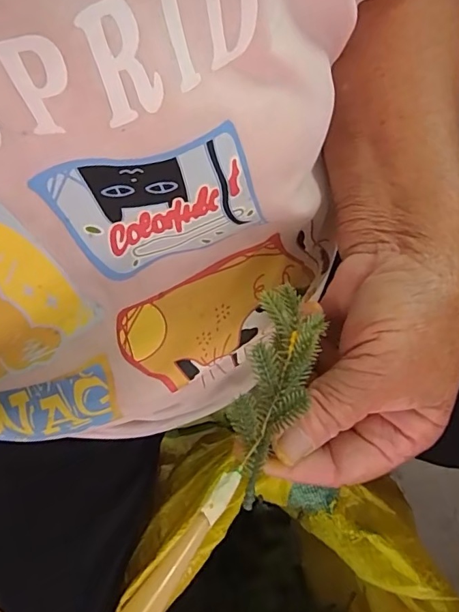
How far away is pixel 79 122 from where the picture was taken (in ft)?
0.50

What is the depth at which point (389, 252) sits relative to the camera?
0.710 feet

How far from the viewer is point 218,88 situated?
17.0cm

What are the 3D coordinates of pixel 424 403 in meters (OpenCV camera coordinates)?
(0.080, 0.040, 0.197)

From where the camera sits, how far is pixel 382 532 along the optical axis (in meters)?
0.42

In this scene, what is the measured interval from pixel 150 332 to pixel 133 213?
0.253ft

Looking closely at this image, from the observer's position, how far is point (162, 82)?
154mm

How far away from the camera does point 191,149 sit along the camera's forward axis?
0.17m

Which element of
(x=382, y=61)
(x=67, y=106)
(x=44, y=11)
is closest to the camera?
(x=44, y=11)

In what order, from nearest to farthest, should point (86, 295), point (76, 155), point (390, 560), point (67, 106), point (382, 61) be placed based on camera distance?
point (67, 106)
point (76, 155)
point (86, 295)
point (382, 61)
point (390, 560)

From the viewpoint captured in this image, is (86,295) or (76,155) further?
(86,295)

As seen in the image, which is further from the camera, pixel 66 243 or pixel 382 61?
pixel 382 61

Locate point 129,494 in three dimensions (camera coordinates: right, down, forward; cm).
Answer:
(-9.1, 17.2, 44.1)

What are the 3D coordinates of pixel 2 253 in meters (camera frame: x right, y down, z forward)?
(-0.087, -0.020, 0.185)

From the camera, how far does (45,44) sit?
0.13 m

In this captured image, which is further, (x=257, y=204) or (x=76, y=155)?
(x=257, y=204)

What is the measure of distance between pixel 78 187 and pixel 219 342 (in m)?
0.13

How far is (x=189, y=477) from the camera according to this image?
46.7 centimetres

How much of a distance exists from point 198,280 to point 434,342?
0.394ft

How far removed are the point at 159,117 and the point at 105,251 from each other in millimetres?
77

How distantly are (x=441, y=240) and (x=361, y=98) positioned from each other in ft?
0.31

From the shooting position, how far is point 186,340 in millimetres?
273

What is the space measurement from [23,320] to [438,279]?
0.18 m
